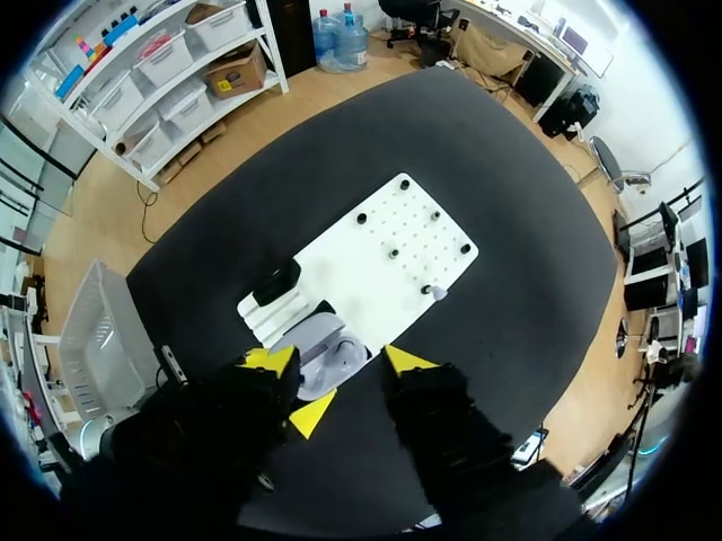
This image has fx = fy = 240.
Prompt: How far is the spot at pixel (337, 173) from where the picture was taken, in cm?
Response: around 33.0 centimetres

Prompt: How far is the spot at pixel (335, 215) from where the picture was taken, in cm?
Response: around 31.5 centimetres

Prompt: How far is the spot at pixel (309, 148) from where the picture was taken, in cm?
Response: around 34.2 centimetres

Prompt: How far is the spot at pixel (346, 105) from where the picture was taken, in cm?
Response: around 36.2 centimetres

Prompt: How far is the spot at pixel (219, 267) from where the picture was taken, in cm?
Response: around 30.3 centimetres

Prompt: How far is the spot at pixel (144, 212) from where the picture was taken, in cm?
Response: around 117.1 centimetres

